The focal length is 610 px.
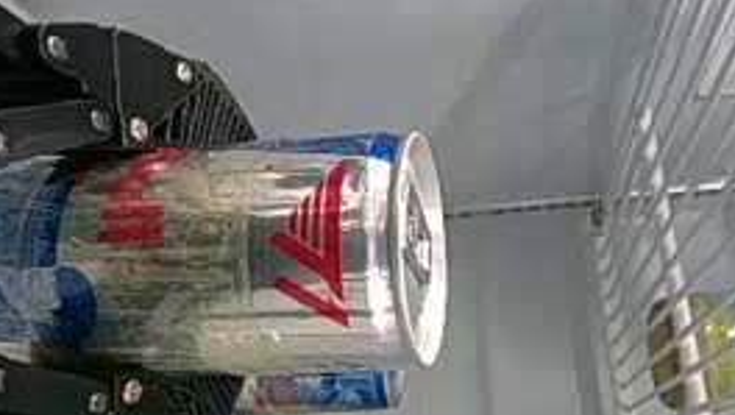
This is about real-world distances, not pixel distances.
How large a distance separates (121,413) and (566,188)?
377 mm

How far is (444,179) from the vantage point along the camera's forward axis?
0.44 metres

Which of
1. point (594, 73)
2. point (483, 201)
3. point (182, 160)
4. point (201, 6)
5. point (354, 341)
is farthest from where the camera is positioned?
point (483, 201)

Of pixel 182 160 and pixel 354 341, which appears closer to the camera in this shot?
pixel 354 341

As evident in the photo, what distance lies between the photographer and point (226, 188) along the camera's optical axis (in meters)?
0.14

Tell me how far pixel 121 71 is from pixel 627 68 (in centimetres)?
26.5

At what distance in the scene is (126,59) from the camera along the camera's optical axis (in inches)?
5.72

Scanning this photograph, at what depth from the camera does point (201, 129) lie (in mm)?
170

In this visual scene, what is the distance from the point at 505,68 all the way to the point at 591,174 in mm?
144

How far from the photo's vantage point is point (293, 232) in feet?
0.42

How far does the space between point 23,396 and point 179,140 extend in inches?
2.87

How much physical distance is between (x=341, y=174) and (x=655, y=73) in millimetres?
222

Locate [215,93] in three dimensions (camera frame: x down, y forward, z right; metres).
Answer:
(-0.031, 0.176, -0.041)

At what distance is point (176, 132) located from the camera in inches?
6.31

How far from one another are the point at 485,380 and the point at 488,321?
1.89 inches

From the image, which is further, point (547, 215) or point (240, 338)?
point (547, 215)

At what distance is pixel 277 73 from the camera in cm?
33.1

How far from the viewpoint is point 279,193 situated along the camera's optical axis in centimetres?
13.3

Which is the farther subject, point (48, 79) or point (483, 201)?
point (483, 201)

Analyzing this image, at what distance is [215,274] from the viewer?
0.13 metres

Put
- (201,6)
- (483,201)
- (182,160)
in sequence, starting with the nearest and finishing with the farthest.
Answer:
(182,160)
(201,6)
(483,201)

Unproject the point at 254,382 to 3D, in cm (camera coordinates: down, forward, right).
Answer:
(9.2, 31.9, -5.8)

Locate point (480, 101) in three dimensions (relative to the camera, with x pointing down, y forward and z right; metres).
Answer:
(-0.061, 0.351, 0.066)
